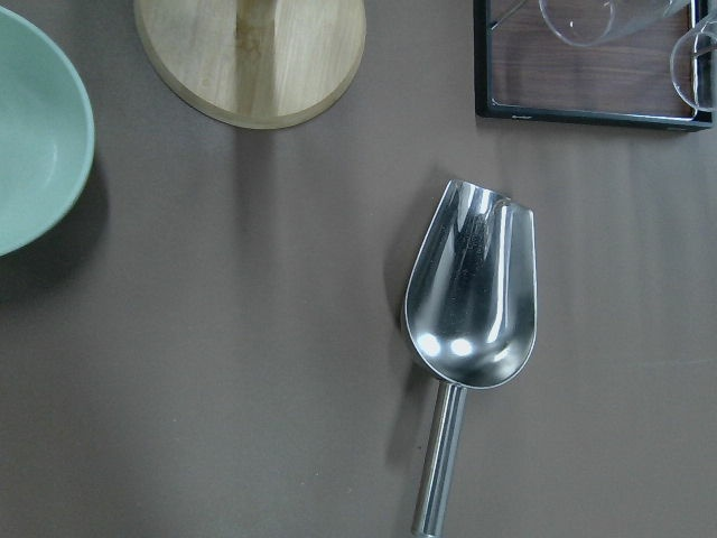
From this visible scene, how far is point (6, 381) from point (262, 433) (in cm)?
15.5

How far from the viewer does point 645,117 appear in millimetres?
417

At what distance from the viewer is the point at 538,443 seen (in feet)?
1.295

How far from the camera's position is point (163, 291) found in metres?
0.328

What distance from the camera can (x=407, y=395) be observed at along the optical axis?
369mm

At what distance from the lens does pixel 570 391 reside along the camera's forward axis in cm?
40.3

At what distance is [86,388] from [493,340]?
0.854 ft

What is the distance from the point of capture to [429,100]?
380 mm

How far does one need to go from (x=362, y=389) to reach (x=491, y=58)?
260mm

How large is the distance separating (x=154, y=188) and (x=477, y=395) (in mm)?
267

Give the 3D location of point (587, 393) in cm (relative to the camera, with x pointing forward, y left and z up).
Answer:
(40.7, -17.9, -10.0)

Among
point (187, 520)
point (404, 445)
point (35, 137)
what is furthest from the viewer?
point (404, 445)

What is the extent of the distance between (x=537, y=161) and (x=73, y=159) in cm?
31.8

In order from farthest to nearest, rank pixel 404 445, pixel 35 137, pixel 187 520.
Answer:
pixel 404 445, pixel 187 520, pixel 35 137

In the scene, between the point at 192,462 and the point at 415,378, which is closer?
the point at 192,462

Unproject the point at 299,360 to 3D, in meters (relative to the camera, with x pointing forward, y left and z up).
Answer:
(0.349, 0.041, -0.063)

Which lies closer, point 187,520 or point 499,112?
point 187,520

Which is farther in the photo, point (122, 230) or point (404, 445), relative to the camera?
point (404, 445)

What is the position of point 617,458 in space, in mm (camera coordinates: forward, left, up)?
(413, -206, -153)

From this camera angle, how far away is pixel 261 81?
339 millimetres

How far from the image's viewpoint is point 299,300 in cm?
35.0

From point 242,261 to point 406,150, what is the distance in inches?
5.53

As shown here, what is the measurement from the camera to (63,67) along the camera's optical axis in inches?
10.58
